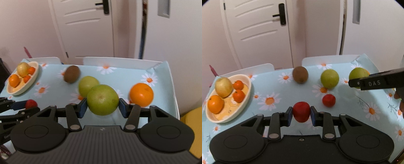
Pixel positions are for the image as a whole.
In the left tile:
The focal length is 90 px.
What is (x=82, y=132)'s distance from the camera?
53mm

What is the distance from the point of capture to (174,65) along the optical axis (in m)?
0.321

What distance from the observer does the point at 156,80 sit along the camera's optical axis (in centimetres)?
25.2

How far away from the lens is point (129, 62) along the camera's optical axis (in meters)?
0.293

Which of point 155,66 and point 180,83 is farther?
point 180,83

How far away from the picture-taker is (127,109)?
100mm

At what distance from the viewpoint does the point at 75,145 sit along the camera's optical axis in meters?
0.040

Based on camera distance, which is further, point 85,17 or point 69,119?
point 85,17

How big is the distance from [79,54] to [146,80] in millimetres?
1290

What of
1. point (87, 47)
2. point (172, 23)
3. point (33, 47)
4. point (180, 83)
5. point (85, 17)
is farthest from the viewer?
point (87, 47)

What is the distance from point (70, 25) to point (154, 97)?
50.05 inches

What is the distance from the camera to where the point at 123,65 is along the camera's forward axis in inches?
11.98

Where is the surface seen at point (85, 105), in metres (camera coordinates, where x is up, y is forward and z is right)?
(-0.036, 0.123, -0.022)

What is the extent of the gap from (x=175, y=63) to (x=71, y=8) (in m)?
1.208

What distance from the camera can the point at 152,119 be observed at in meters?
0.063

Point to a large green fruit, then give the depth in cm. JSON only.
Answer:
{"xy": [102, 100], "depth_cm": 11.8}

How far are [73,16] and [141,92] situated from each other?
47.74 inches

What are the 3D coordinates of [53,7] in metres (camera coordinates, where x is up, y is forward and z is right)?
(0.980, 0.864, -0.670)
